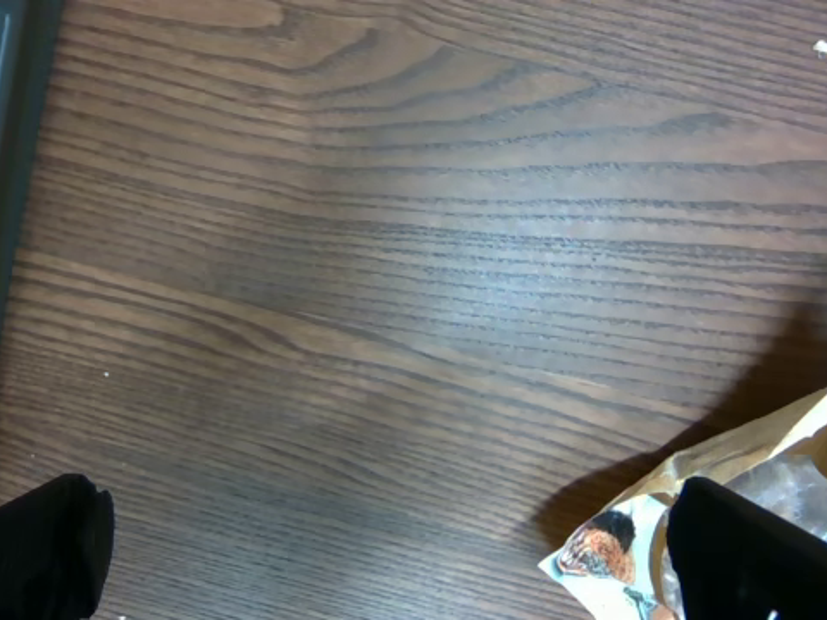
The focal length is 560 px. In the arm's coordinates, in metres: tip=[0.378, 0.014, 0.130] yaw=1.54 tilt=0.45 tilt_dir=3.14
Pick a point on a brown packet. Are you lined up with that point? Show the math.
Brown packet: at (820, 462)
Going straight down, the gripper lands at: (375, 390)
Offset right in the image ≈ 0.159 m
Offset up in the image ≈ -0.019 m
Image right, in the arm's axes = (cos(yaw), sin(yaw)) = (cos(1.54), sin(1.54)) = (0.031, 1.000)
Image up, in the arm's axes = (-sin(yaw), cos(yaw)) = (-1.000, 0.031)
Move = offset right · image right + offset up · image up = 0.159 · (0.031, 1.000) + (-0.019) · (-1.000, 0.031) = (0.024, 0.158) m
Goal = tip + move = (0.378, 0.014) + (0.024, 0.158) = (0.402, 0.172) m
Length of the move = √(0.024² + 0.158²) = 0.160 m
Lined up (within 0.02 m)? 0.160 ≥ 0.02, so no
